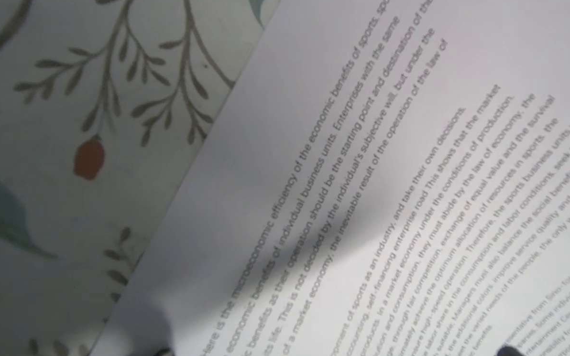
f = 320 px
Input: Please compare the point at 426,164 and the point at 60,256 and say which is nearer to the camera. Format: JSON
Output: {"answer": "point at 60,256"}
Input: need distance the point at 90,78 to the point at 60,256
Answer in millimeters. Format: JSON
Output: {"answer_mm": 44}
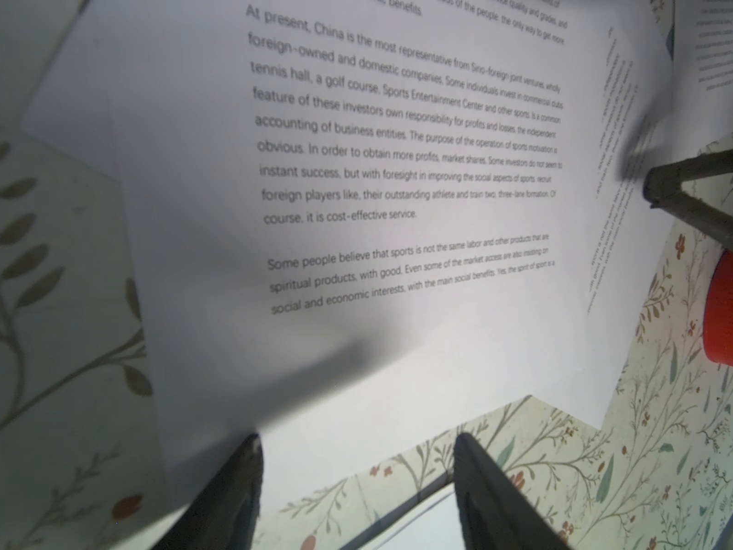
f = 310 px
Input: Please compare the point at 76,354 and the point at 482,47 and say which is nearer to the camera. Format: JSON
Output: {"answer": "point at 76,354"}
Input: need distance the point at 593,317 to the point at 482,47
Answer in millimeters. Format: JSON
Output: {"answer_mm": 154}
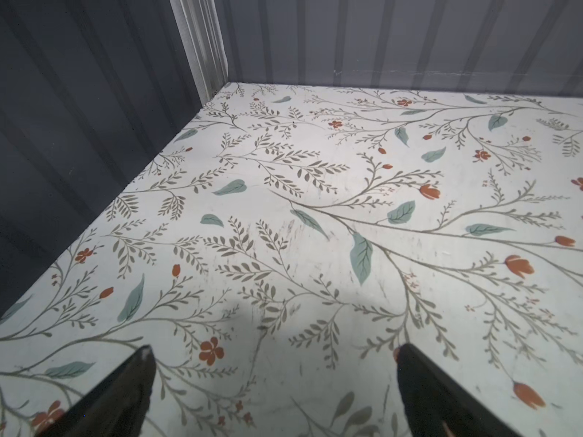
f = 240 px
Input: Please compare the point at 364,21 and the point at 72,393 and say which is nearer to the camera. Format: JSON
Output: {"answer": "point at 72,393"}
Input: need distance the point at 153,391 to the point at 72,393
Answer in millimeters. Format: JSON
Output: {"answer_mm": 48}
